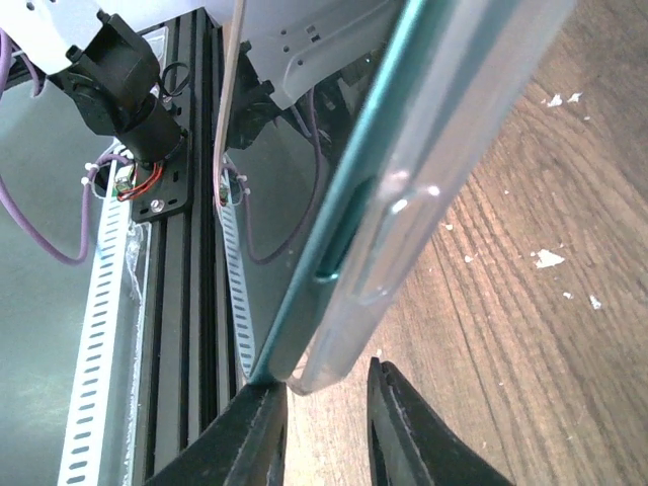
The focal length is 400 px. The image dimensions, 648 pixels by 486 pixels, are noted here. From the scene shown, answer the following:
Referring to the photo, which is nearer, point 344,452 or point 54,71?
point 344,452

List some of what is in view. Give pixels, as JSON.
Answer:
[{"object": "clear phone case", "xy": [446, 172]}]

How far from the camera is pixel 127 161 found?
19.49 inches

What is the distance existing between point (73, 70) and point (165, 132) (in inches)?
4.31

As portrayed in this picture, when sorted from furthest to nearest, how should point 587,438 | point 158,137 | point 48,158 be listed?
point 48,158 > point 158,137 > point 587,438

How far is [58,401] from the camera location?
35.7 centimetres

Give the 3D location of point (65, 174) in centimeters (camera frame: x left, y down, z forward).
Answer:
(34.1, -9.1, 51.9)

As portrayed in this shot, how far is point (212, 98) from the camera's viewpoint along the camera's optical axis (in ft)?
1.690

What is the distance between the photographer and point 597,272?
285mm

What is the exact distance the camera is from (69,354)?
37.9 cm

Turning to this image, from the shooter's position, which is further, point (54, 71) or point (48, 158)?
point (48, 158)

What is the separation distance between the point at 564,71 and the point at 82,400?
0.544 meters

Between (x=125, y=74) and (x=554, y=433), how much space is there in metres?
0.445

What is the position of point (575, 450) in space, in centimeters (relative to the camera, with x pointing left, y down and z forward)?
(-15.6, 12.7, 24.0)

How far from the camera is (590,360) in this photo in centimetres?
26.0

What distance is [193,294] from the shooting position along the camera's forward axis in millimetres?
373

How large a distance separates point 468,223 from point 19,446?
0.437 m

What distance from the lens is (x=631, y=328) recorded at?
0.862ft
